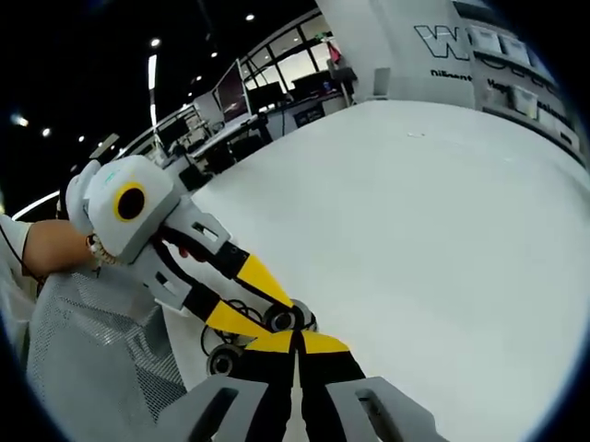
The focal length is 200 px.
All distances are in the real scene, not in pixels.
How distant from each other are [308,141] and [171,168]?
3.526 metres

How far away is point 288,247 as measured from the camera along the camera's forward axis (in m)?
0.222

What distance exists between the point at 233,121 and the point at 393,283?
824 mm

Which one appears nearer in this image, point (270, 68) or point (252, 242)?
point (252, 242)

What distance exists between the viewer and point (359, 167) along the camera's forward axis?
30.6cm

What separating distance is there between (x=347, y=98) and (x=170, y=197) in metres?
2.524

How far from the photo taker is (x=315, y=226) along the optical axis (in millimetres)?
232

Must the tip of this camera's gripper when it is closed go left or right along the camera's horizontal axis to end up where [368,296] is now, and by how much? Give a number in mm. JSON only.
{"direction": "right", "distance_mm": 54}

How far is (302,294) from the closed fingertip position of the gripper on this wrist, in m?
0.046

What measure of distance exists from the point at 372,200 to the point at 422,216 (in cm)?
6.9

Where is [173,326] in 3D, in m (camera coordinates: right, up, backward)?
(-0.152, -0.114, -0.185)

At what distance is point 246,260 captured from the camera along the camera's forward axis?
0.138 meters

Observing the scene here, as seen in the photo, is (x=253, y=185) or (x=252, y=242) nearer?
(x=252, y=242)

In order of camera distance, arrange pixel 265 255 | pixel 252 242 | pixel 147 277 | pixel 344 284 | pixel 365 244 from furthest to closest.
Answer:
pixel 252 242, pixel 265 255, pixel 365 244, pixel 344 284, pixel 147 277

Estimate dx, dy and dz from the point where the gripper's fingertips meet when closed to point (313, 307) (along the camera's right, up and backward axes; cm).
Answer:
(1.0, 0.0, -3.2)

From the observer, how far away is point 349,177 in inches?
11.43

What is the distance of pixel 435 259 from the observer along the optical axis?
5.67 inches

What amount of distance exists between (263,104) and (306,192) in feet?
8.426

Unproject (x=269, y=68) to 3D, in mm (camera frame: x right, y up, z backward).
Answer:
(-568, 3394, -2884)

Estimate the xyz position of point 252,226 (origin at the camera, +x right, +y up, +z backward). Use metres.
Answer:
(-0.066, 0.012, -0.278)

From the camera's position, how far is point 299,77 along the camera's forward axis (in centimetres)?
254.1

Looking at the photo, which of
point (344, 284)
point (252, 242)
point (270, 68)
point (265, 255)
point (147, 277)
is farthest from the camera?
point (270, 68)

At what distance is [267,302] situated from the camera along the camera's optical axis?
17.6 cm

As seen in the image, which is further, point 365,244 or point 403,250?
point 365,244

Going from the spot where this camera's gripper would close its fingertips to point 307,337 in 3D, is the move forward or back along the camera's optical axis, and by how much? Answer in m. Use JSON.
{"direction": "back", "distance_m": 0.034}

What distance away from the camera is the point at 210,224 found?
145mm

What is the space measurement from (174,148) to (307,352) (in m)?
4.024
